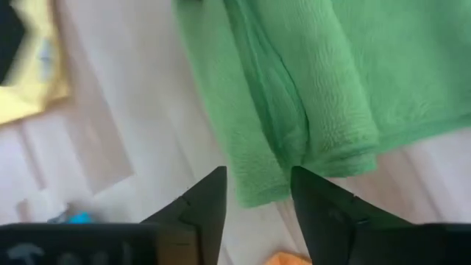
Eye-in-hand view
Q: Turning the picture 90 degrees anticlockwise into portrait, which half would hold the yellow towel at pixel column 32, row 89, the top or bottom?
A: bottom
Q: Splitting the image down the middle and listing items per half, on which half's list, left or right, does the green cloth at pixel column 333, row 77 not appear?
A: left
Q: If this photo were rotated 180 degrees, which side would the green cloth at pixel column 333, row 77 be on, left or right?
A: left
